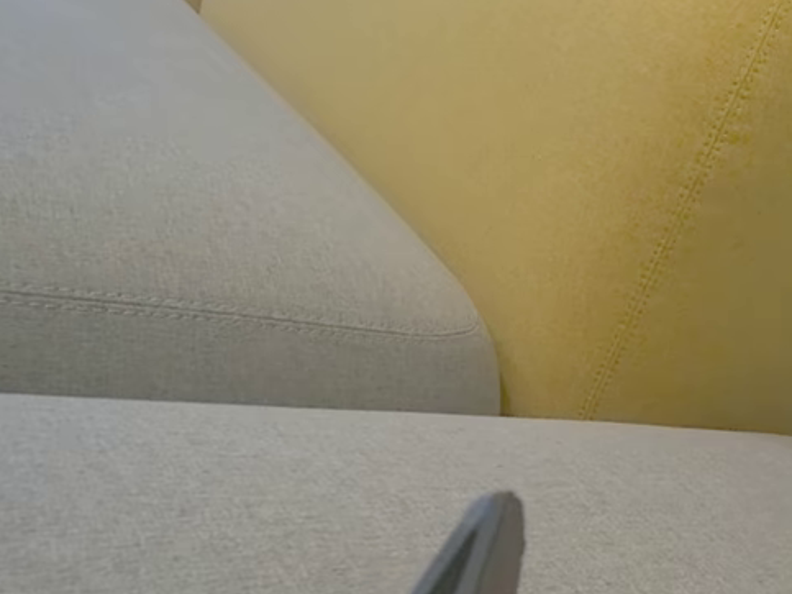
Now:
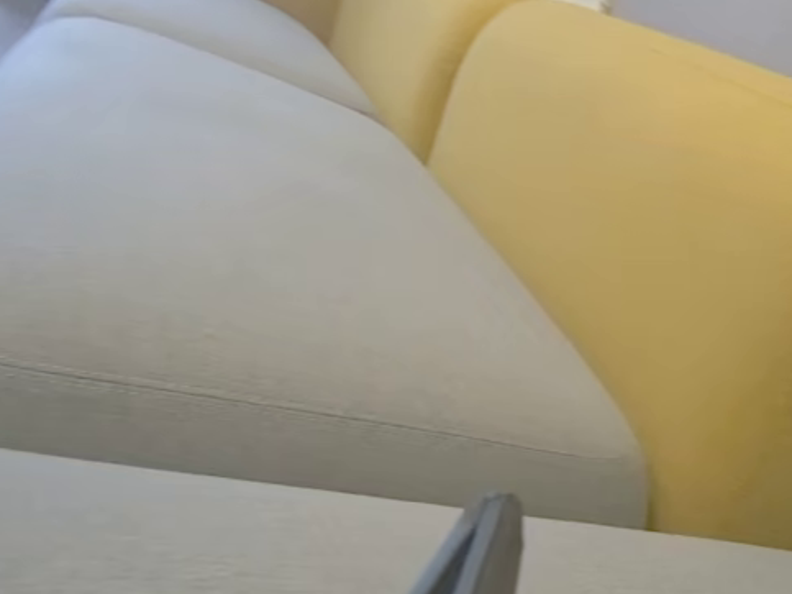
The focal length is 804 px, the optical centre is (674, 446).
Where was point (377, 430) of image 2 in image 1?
[107, 310]
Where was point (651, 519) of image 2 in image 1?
[505, 401]
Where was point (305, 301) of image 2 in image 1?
out of view
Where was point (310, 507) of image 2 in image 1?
out of view
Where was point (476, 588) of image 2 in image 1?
on the gripper
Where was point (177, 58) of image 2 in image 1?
out of view
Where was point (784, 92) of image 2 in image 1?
out of view
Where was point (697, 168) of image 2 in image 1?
out of view
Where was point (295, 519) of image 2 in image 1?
out of view
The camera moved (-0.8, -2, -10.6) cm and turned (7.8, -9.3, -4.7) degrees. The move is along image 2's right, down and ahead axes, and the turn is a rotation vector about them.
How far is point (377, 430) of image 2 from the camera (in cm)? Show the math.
Same point in image 1: (107, 310)
Lens distortion: too large to triangulate
Depth by eye ≈ 53.8 cm
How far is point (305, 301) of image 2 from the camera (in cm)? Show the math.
Same point in image 1: out of view, so can't triangulate
Depth by eye ≈ 57.5 cm
